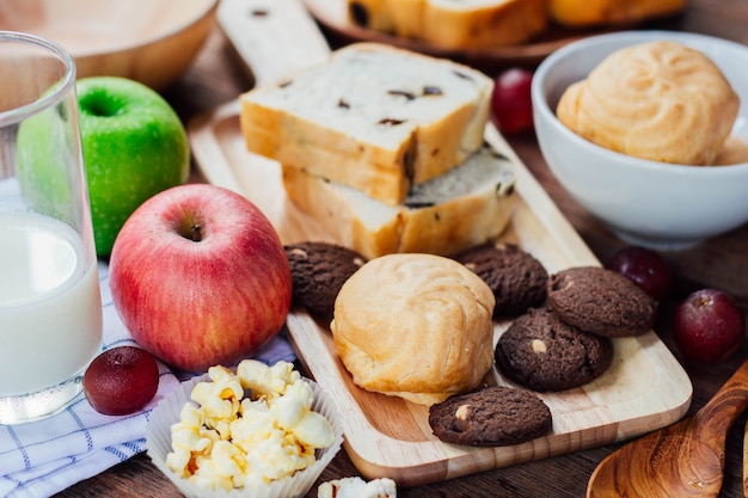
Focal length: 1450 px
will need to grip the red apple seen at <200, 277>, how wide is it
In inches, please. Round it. 3 inches
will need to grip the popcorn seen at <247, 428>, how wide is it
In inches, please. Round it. 2 inches
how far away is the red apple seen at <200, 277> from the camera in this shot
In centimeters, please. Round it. 60 centimeters
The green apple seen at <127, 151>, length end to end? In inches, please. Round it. 3 inches
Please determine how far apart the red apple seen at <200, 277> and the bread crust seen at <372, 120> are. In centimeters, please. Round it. 14 centimeters
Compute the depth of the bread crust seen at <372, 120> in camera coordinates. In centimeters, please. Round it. 70 centimeters
